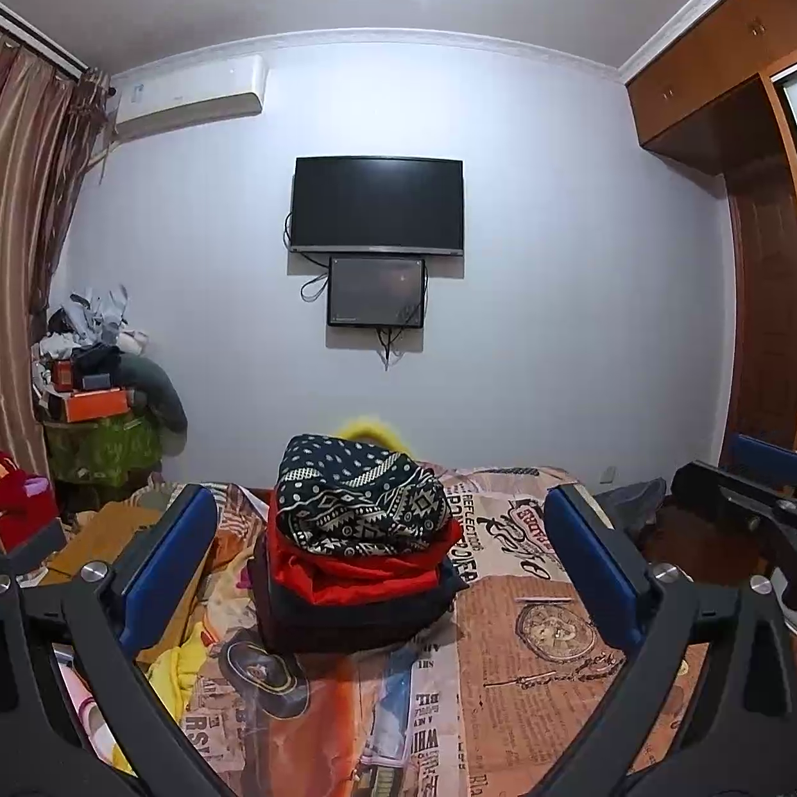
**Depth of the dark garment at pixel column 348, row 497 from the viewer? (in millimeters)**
416 mm or so.

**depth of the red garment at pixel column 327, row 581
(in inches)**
Approximately 15.4 in.

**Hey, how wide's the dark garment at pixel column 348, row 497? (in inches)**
The dark garment at pixel column 348, row 497: about 7.5 in.

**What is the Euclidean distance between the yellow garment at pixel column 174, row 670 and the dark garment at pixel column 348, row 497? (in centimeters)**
Approximately 34.9 cm.

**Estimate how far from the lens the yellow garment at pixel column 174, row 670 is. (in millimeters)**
It's about 355 mm away.

